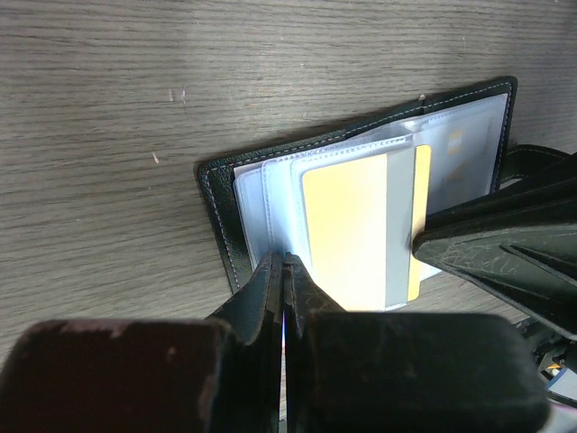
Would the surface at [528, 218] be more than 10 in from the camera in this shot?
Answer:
no
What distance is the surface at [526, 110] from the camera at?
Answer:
Close to 18.7 cm.
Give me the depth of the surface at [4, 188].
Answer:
10.4 cm.
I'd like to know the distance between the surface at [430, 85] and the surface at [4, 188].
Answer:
Just about 16.2 cm.
